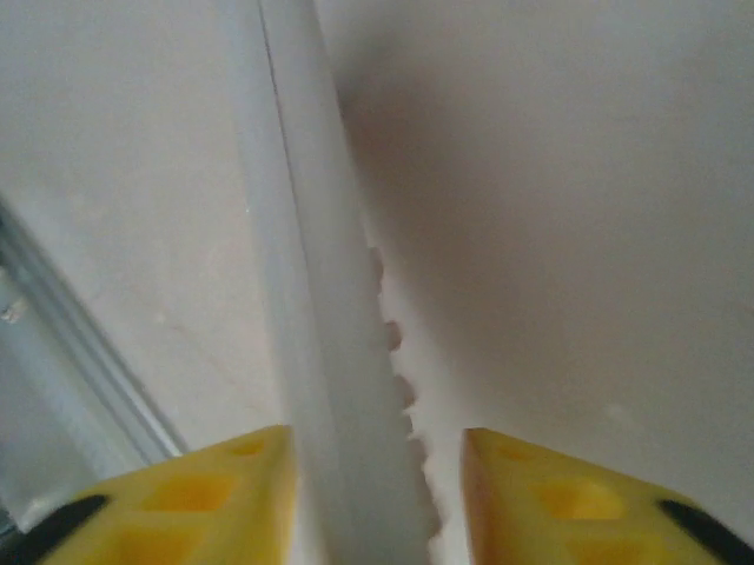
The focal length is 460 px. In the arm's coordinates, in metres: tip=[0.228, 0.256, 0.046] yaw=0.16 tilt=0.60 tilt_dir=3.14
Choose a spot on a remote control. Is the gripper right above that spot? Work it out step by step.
Remote control: at (318, 353)
Going straight down, the gripper lands at: (451, 375)
Gap right in the image ≈ -0.007 m
Gap up in the image ≈ 0.025 m
Image right, in the arm's axes = (cos(yaw), sin(yaw)) = (cos(0.16), sin(0.16)) = (0.987, 0.159)
Image up, in the arm's axes = (-sin(yaw), cos(yaw)) = (-0.159, 0.987)
Move = gap right × image right + gap up × image up = -0.007 × (0.987, 0.159) + 0.025 × (-0.159, 0.987) = (-0.011, 0.024) m
Target = tip + move = (0.228, 0.256) + (-0.011, 0.024) = (0.217, 0.280) m
Length of the move = √((-0.011)² + 0.024²) = 0.026 m
Lined up (within 0.02 m)? 0.026 ≥ 0.02, so no
